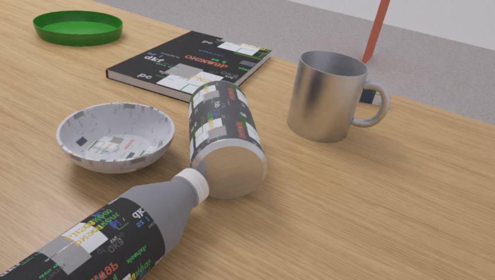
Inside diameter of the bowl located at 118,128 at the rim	4 inches
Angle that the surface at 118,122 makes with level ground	47 deg
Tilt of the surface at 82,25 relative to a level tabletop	0 deg
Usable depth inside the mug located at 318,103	3 inches
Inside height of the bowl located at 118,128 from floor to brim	1 inch
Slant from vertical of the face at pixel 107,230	79 deg
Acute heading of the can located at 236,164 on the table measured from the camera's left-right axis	81 deg
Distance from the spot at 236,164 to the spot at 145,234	4 inches
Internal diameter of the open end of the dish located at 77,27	6 inches
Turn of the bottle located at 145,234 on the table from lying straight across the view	58 deg
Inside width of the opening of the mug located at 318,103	3 inches
